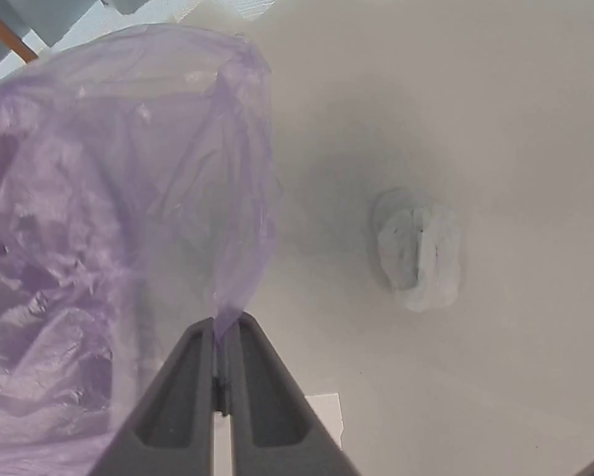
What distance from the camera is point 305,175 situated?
13.78 inches

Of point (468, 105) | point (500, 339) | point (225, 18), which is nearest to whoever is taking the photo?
point (500, 339)

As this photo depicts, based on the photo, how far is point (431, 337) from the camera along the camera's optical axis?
30.6 cm

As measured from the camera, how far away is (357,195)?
34.1 cm

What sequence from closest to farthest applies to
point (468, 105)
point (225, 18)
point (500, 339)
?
point (500, 339) < point (468, 105) < point (225, 18)

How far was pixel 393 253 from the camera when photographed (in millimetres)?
322

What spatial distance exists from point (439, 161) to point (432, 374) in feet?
0.70

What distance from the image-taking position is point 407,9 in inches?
15.52

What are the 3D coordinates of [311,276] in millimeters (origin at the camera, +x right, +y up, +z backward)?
(15, -38, -327)

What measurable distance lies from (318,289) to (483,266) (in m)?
0.17

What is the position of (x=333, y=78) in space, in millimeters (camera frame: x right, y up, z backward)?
(52, 197, -376)

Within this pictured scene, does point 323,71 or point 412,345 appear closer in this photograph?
point 412,345

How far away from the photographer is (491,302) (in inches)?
12.11

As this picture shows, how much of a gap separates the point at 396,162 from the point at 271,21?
28.3cm

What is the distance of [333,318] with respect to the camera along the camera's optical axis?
316 millimetres

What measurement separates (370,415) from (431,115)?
1.051ft

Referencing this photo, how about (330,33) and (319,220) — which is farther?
(330,33)

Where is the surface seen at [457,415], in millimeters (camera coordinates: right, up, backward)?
(154, -170, -287)

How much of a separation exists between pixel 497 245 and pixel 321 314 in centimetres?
19.2

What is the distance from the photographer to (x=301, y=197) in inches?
13.59

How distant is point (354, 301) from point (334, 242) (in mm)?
61

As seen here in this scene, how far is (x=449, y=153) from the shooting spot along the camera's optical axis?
343 millimetres
